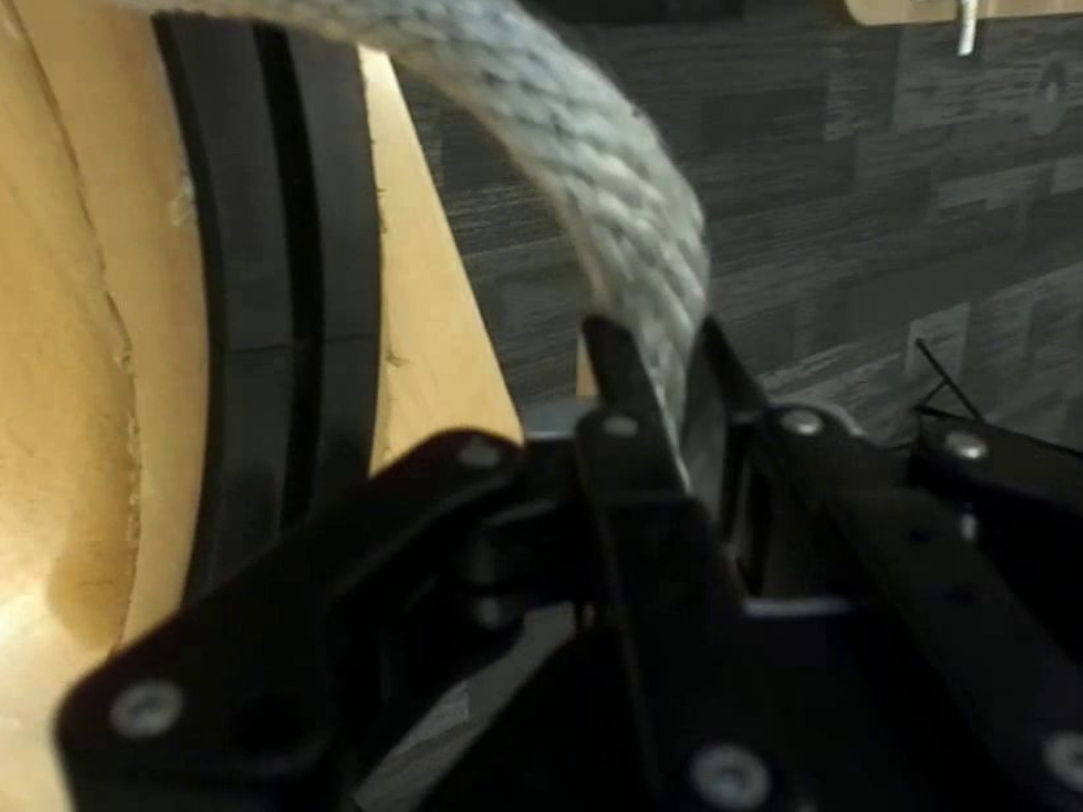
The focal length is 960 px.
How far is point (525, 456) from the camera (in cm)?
11.8
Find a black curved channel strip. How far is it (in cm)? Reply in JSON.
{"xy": [267, 84], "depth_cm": 32.9}
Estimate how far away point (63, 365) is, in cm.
38.0
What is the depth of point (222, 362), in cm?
34.6
